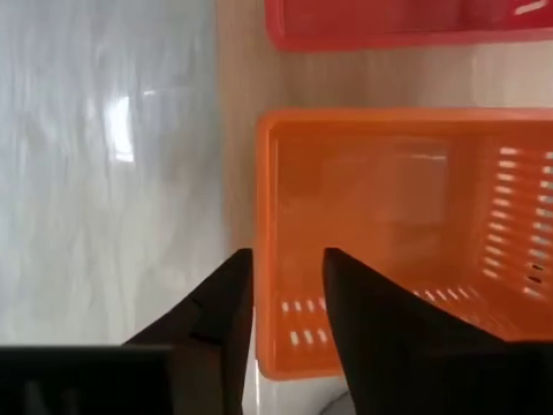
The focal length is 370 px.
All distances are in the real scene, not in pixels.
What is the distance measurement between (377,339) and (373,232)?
16.7 centimetres

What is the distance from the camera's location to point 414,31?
211 mm

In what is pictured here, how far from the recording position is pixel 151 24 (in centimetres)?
21.8

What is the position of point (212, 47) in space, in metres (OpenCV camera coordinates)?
(-0.039, -0.097, 0.226)

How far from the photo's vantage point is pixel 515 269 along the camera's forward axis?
0.220 meters

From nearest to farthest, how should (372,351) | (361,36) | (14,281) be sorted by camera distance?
1. (372,351)
2. (361,36)
3. (14,281)

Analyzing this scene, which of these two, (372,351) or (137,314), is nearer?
(372,351)

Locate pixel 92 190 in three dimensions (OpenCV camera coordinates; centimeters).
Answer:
(-11.6, -1.0, 23.2)

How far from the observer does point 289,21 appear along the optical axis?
0.200m

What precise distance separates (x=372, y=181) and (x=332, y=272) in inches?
5.50

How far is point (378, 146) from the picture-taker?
0.221 metres

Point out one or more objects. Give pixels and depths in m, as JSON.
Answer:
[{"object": "orange basket", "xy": [419, 231], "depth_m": 0.240}]

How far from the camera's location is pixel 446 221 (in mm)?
242

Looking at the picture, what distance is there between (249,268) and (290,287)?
0.150m

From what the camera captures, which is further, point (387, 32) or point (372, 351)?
point (387, 32)

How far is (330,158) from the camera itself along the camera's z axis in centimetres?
21.8

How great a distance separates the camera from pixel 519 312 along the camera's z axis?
21.4 centimetres

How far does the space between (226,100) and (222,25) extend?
37 millimetres
